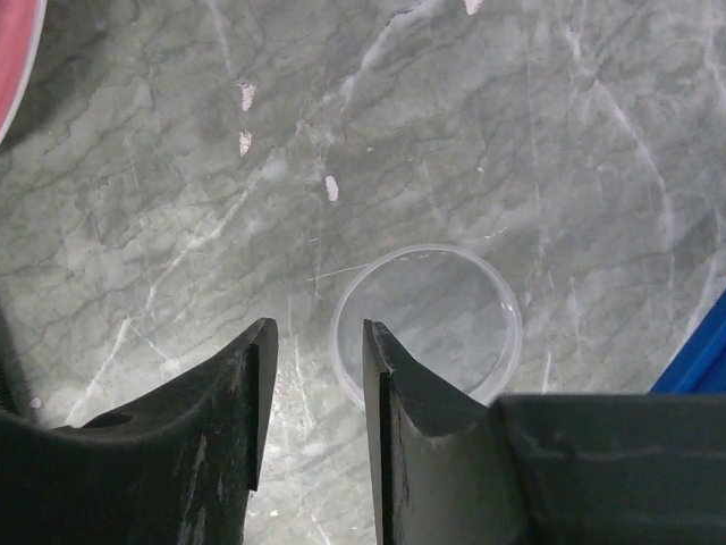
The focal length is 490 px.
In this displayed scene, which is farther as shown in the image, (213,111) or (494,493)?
(213,111)

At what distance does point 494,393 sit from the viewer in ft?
0.607

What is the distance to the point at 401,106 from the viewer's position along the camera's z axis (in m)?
0.160

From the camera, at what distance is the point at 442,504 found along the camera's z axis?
0.165ft

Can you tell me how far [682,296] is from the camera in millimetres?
185

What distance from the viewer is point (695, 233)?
18.0cm

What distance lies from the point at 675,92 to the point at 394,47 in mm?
96

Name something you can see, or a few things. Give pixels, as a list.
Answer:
- clear round lid (428, 319)

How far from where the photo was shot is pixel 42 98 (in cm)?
14.8

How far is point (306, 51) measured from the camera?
15.3cm

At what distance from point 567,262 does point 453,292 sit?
0.042 meters

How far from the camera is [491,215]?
17.1 cm

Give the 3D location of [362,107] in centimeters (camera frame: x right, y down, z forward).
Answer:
(0.0, -5.3, 15.9)

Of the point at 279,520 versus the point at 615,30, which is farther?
the point at 279,520

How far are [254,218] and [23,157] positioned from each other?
7.6 cm

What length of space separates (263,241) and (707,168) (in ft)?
0.510

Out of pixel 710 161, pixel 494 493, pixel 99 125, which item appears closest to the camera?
pixel 494 493

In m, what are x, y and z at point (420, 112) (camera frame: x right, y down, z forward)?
(0.018, -0.052, 0.161)
